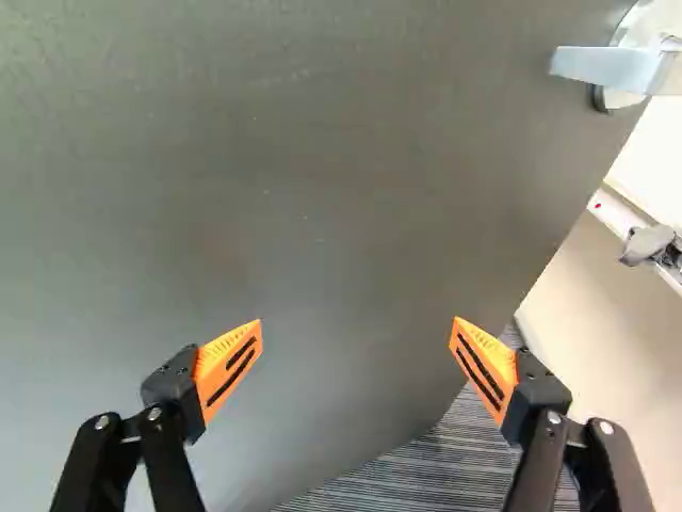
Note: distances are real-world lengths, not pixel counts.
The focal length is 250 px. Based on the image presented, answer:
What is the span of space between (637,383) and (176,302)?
3.645 ft

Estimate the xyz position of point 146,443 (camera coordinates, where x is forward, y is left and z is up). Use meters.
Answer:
(0.093, 0.077, -0.066)

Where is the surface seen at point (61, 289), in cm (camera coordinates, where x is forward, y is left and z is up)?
(15.2, 17.9, -1.3)

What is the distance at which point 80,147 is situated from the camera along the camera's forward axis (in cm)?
11.7

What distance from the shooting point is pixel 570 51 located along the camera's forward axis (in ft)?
0.534

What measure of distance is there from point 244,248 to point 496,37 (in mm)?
214

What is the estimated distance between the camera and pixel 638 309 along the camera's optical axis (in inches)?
28.02

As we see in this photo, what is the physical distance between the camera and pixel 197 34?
0.109 metres

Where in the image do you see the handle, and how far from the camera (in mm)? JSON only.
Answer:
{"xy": [613, 66], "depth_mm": 143}

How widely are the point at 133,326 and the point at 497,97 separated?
31.7cm

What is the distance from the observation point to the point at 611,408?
75.4 centimetres

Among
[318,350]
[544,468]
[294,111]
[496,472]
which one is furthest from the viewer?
[496,472]

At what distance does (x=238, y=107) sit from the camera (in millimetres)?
131

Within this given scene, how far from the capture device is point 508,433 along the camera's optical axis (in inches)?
4.60

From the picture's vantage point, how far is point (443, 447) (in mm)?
838

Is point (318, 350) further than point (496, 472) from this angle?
No

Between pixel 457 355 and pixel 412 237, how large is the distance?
0.370 feet

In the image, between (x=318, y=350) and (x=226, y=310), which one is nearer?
(x=226, y=310)
